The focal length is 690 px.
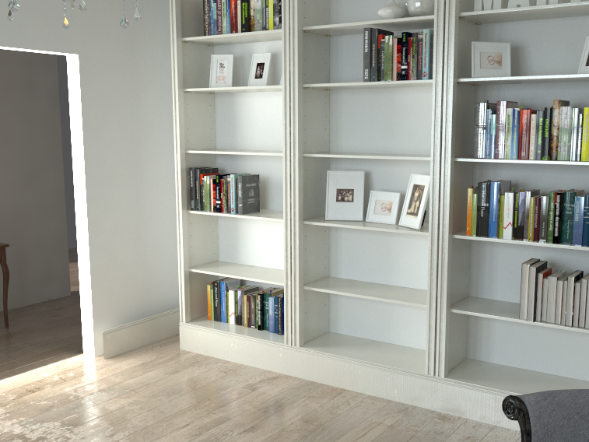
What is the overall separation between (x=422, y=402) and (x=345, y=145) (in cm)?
164

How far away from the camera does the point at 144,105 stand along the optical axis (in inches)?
195

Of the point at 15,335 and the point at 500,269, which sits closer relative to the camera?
the point at 500,269

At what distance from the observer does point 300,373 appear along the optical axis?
428cm

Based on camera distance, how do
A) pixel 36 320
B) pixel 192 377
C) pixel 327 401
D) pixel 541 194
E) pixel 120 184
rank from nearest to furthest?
pixel 541 194 < pixel 327 401 < pixel 192 377 < pixel 120 184 < pixel 36 320

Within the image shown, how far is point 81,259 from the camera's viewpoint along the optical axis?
15.5 feet

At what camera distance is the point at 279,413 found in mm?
3764

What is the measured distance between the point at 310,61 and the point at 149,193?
5.33 feet

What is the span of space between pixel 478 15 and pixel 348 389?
2223 mm

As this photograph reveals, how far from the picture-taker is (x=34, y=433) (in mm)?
3583

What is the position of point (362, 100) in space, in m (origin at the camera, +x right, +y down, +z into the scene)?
(0.42, -0.74, 4.25)

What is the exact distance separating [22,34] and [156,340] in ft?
7.35

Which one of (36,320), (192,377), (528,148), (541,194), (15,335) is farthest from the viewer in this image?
(36,320)

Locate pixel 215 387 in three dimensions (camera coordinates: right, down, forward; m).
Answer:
(-0.47, 1.00, 4.16)

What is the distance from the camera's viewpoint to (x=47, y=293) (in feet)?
20.7

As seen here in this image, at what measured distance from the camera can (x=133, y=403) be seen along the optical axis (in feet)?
12.9

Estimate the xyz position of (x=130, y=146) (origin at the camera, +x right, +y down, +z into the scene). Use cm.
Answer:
(-114, -52, 488)

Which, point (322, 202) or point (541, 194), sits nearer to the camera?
point (541, 194)

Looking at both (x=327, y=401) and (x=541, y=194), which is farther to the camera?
(x=327, y=401)

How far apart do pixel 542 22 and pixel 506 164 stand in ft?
2.49

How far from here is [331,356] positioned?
4138 mm

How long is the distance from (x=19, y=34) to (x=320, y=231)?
2131 millimetres

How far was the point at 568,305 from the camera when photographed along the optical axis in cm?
334
